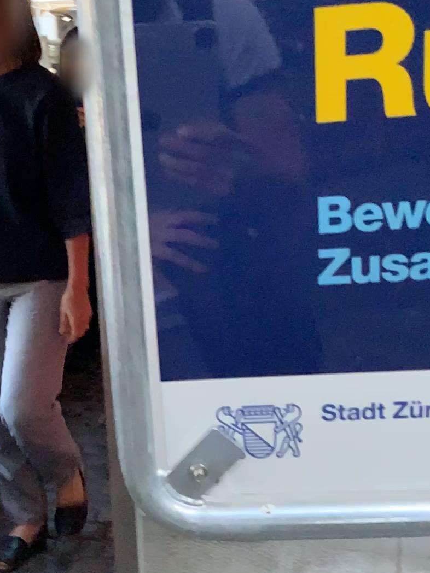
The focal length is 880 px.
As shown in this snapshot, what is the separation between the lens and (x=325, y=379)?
615 millimetres

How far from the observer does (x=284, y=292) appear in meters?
0.59

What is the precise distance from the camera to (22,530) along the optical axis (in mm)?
2396

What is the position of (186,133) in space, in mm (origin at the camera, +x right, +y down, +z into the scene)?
(-19, -99, 565)

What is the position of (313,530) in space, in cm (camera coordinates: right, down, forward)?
(7, 18, 66)

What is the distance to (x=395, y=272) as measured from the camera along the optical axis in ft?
1.94

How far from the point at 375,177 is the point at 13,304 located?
1.74m

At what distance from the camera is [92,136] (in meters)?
1.09

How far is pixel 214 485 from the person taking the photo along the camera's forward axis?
0.64 m

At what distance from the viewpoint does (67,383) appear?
2.27 metres

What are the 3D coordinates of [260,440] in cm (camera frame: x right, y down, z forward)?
(3, 11, 63)

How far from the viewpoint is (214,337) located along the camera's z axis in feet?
1.98

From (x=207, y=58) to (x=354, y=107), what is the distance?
98mm

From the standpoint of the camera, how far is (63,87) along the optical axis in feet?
6.77
